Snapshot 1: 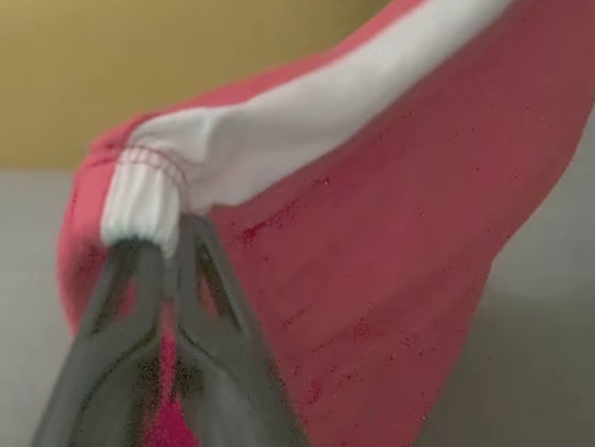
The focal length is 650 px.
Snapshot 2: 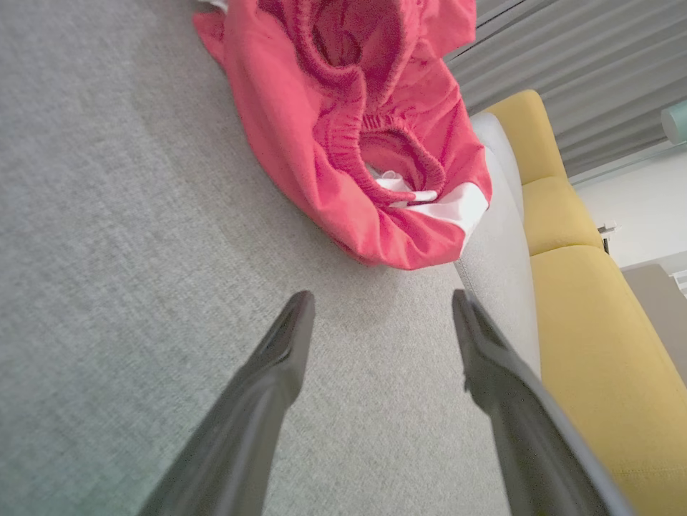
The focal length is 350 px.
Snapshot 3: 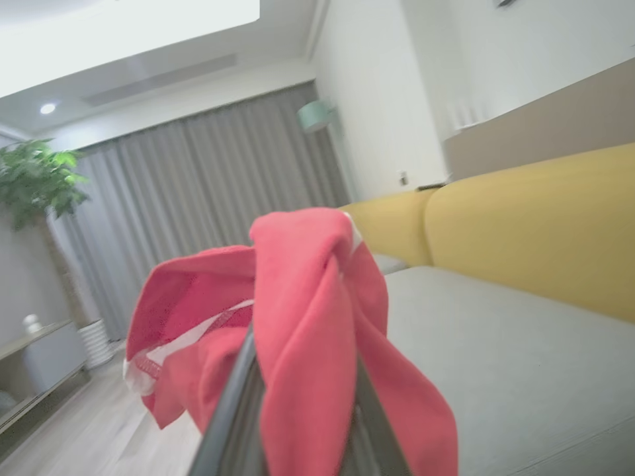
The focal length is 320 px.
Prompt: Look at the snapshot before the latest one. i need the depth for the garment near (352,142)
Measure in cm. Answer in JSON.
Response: {"answer_cm": 16.8}

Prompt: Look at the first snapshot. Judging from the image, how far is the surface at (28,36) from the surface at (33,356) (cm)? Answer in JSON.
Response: {"answer_cm": 63.5}

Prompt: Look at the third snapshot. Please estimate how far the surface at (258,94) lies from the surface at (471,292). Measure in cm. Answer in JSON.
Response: {"answer_cm": 313.6}

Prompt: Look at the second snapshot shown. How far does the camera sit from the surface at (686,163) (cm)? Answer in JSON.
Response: {"answer_cm": 222.5}

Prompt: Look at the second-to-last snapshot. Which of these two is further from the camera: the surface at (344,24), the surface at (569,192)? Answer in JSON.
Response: {"answer": "surface at (569,192)"}

